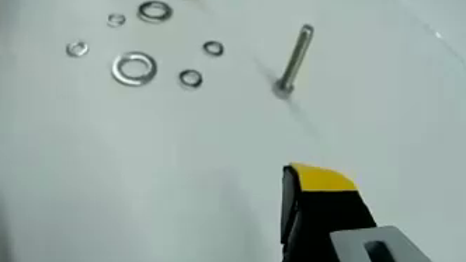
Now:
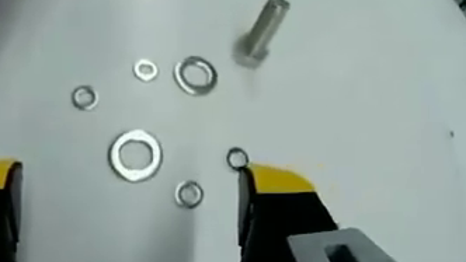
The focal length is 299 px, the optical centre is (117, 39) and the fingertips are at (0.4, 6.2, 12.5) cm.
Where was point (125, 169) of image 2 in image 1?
[129, 79]
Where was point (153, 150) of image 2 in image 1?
[145, 61]
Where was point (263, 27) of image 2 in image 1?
out of view
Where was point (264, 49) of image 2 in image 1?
out of view
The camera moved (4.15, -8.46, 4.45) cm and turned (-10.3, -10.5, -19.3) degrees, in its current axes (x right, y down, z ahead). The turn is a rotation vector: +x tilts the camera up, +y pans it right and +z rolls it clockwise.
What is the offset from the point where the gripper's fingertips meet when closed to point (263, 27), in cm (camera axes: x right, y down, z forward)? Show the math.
In image 1: out of view, so can't triangulate
Estimated depth ≈ 21.3 cm
Right of the camera ≈ 11.3 cm
Down from the camera ≈ -1.0 cm
From the fingertips = (right, down, depth) − fingertips = (11.3, -1.0, 21.3) − (0.4, 6.2, 12.5) = (10.9, -7.2, 8.8) cm
If I closed now, would that point be between the fingertips? no
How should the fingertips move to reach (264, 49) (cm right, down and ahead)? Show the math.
In image 1: out of view, so can't triangulate
Estimated depth ≈ 23.1 cm
Right of the camera ≈ 12.4 cm
Down from the camera ≈ 0.9 cm
From the fingertips = (right, down, depth) − fingertips = (12.4, 0.9, 23.1) − (0.4, 6.2, 12.5) = (12.0, -5.3, 10.6) cm
If I closed now, would that point be between the fingertips? no
